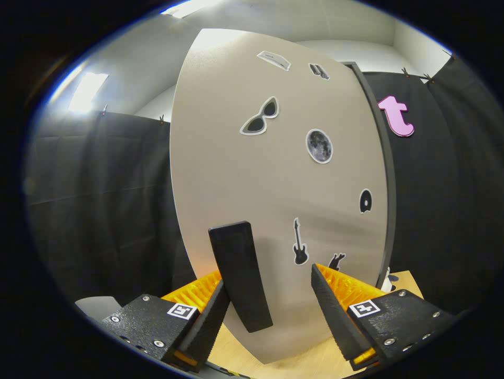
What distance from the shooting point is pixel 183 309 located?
0.06m

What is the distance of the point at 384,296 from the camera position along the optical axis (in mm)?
52

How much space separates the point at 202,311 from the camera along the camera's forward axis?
0.07 meters

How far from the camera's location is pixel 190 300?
3.11 inches
